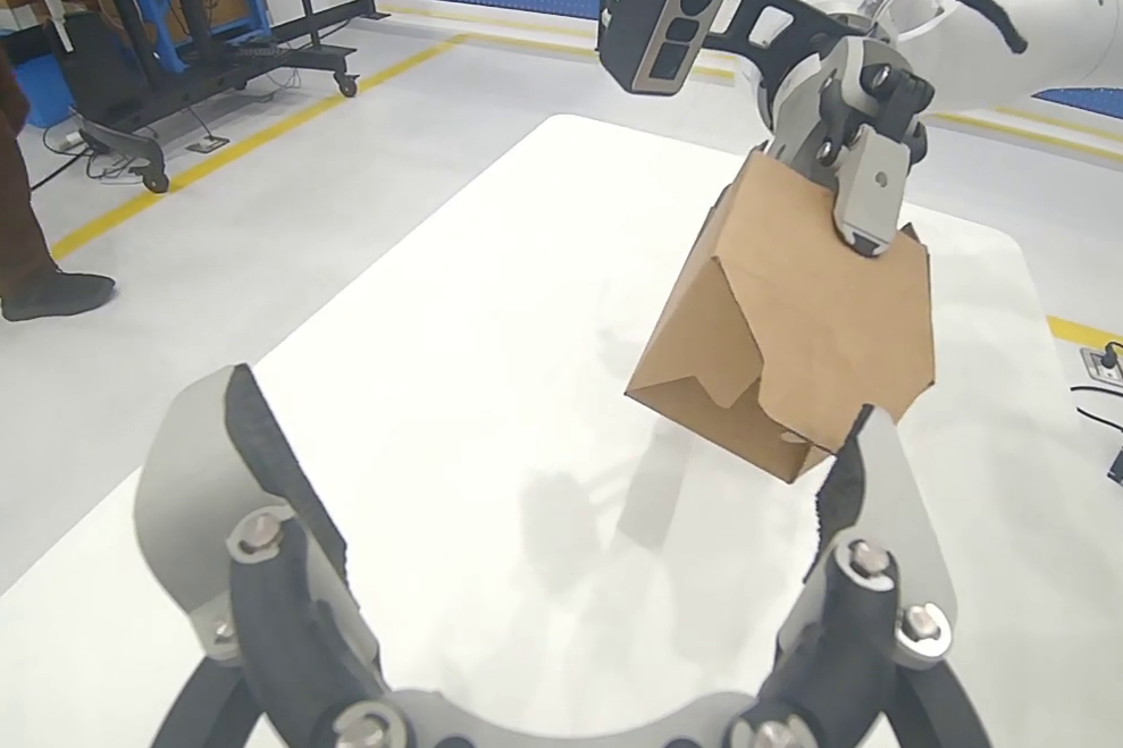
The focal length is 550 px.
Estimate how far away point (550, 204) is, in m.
0.57
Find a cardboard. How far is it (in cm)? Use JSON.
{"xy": [781, 329], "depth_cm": 16.5}
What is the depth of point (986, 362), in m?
0.46
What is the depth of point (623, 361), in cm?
42.0
